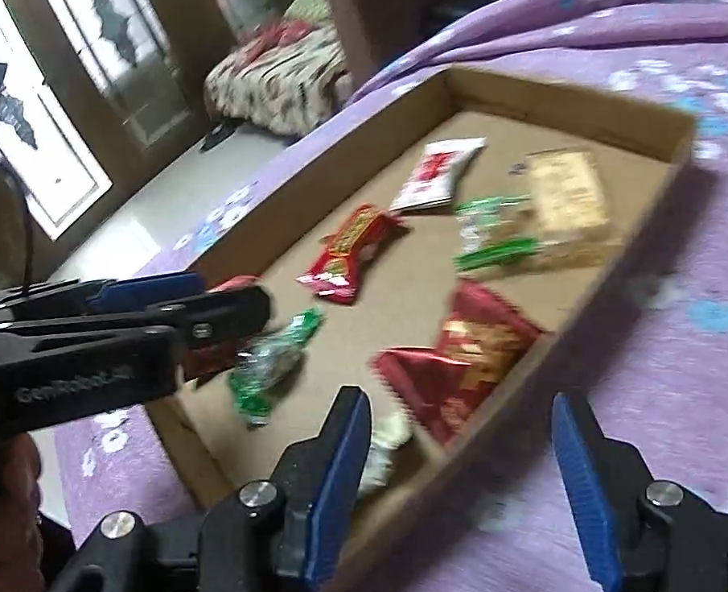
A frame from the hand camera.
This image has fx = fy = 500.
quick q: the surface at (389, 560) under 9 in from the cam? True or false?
True.
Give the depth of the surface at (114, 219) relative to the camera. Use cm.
Approx. 270.9 cm.
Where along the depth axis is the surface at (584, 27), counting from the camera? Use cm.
Approx. 35.3 cm.
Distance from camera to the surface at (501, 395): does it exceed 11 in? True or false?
False.
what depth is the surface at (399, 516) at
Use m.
Approx. 0.153 m.
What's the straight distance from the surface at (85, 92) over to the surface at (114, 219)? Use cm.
Approx. 78.2 cm.
